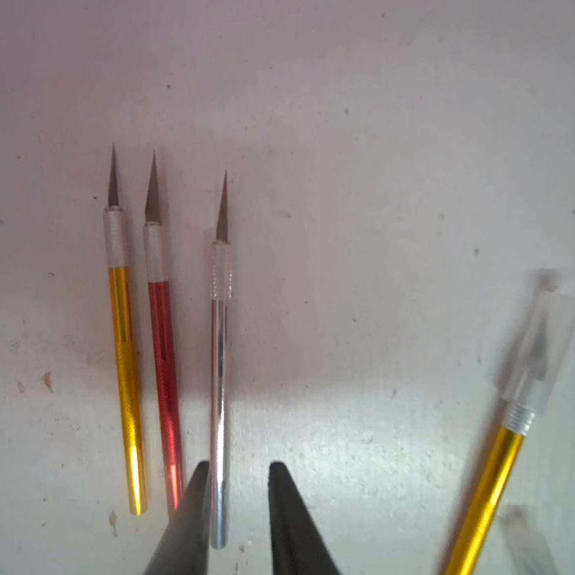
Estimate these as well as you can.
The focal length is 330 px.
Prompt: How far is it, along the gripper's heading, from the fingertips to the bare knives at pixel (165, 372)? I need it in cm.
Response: 4.1

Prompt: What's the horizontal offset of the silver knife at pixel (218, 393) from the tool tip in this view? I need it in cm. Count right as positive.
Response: -0.8

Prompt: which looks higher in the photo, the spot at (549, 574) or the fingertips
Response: the fingertips

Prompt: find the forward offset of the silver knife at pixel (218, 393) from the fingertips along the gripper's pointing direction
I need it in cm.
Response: 4.0

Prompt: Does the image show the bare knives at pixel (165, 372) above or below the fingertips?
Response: above

